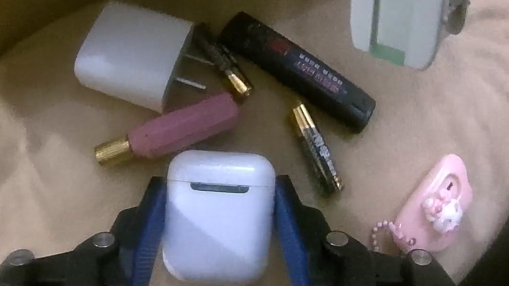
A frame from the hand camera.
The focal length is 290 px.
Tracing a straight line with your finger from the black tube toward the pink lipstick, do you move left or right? Left.
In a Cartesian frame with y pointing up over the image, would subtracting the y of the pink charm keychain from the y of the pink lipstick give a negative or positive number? Positive.
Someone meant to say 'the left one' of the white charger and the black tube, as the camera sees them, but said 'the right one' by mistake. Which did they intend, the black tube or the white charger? The white charger.
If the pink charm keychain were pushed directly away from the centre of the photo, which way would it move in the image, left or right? Right.
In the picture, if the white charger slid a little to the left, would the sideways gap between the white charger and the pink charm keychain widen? Yes.
